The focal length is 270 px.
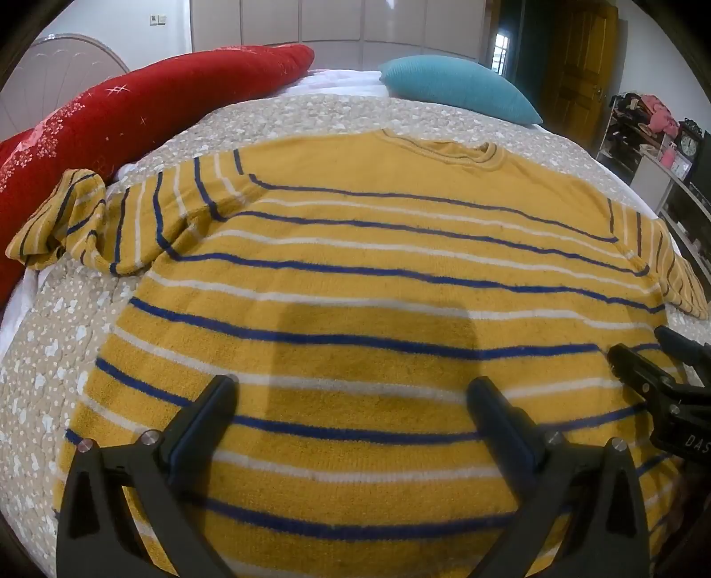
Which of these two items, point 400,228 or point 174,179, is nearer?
point 400,228

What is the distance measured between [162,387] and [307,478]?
7.3 cm

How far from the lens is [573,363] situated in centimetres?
10.7

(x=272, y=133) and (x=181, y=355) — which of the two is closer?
(x=181, y=355)

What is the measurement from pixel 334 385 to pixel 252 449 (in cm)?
4.1

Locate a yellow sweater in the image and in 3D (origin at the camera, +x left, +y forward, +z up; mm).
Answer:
(377, 276), at (-13, 141, 12)

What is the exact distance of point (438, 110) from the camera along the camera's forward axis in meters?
0.38

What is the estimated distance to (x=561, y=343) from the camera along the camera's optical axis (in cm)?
11.6

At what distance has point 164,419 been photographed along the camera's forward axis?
0.279 feet

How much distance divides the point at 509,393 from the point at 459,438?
1.32 inches

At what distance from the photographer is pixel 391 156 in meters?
0.24

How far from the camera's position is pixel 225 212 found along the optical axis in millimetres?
175

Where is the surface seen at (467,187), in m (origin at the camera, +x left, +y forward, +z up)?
(-0.102, 0.212, 0.099)

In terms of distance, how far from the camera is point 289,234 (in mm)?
162

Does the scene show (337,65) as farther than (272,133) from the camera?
Yes

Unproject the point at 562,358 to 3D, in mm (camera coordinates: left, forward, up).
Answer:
(-111, 110, -31)

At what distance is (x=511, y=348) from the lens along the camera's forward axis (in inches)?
4.55

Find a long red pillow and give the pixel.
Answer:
[110, 121]

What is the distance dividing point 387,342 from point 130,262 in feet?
0.58
